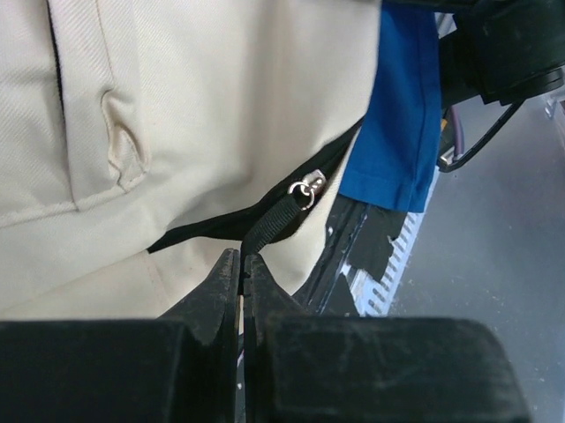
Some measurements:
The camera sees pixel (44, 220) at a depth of 13.9 centimetres.
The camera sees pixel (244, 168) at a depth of 21.5 centimetres.
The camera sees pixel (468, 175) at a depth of 45.6 centimetres.
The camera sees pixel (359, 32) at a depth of 19.2 centimetres.
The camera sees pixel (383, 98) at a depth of 34.5 centimetres.
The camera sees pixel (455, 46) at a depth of 33.4 centimetres.
